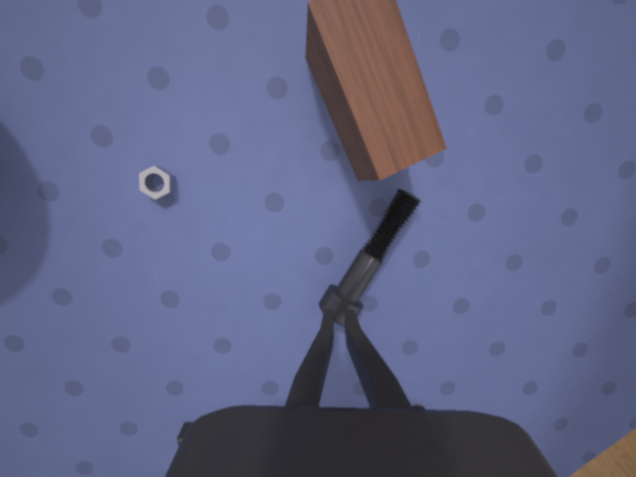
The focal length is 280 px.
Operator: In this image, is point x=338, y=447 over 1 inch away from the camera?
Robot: yes
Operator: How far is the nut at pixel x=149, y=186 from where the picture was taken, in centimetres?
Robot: about 15.8 centimetres
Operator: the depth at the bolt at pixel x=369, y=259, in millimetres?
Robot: about 160 millimetres
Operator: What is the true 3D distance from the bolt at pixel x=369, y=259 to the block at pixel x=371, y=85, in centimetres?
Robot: about 8.8 centimetres
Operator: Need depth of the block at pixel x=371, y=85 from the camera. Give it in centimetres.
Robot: about 11.5 centimetres
